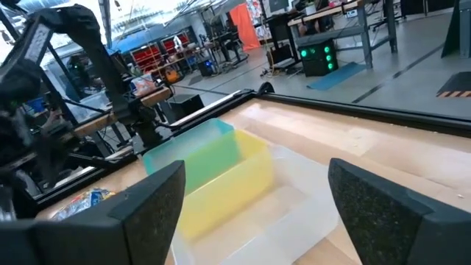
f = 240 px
Is the trays at pixel (x=256, y=173) less than 40 cm from the gripper's fingertips? Return JSON.
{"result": true}
